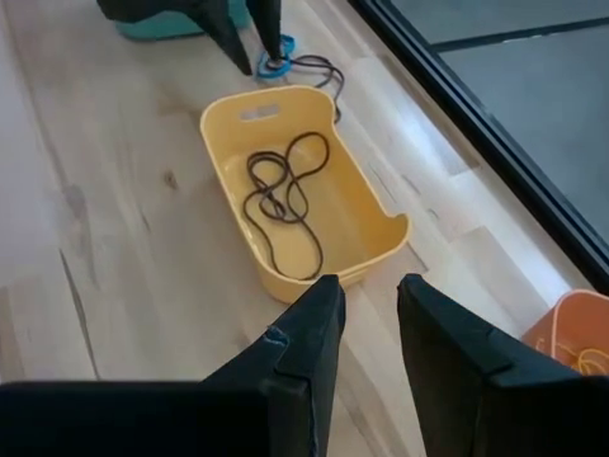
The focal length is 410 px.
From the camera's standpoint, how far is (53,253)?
0.935 ft

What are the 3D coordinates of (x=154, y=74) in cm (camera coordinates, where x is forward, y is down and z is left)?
(38.5, -14.0, 13.6)

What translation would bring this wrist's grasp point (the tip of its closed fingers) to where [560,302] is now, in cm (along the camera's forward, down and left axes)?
(13.5, 2.9, -14.0)

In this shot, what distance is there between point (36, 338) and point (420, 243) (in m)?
0.27

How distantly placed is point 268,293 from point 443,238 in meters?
0.15

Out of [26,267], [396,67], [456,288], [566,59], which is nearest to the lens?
[26,267]

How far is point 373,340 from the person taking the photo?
0.28m

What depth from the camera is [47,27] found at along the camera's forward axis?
39.8 centimetres

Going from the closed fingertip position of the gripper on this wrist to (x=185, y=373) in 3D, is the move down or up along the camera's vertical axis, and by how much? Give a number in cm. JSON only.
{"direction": "down", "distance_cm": 7.0}

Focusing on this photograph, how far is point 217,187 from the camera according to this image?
0.33 meters

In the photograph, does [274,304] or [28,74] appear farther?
[28,74]

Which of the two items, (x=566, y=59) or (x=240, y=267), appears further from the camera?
(x=566, y=59)

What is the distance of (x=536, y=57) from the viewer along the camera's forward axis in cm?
204.3

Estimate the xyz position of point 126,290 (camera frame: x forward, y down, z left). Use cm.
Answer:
(27.8, 4.0, 11.5)

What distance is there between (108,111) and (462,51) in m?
2.03

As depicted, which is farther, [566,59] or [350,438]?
[566,59]

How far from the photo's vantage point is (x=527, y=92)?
6.167ft

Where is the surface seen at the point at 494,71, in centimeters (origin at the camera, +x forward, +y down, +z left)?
(192.4, -76.1, -92.2)

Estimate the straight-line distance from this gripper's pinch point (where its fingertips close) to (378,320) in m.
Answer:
0.19

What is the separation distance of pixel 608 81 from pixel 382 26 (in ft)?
7.40

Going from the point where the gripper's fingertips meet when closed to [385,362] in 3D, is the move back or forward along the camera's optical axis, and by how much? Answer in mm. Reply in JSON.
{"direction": "forward", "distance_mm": 165}

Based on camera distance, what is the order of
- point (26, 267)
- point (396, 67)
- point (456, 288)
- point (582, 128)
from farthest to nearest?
point (582, 128) > point (396, 67) > point (456, 288) > point (26, 267)

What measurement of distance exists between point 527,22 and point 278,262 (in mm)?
2557

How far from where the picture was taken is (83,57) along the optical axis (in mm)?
383

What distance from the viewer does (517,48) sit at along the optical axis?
2.06 metres

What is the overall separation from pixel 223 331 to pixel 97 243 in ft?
0.35

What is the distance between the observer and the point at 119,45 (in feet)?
1.31
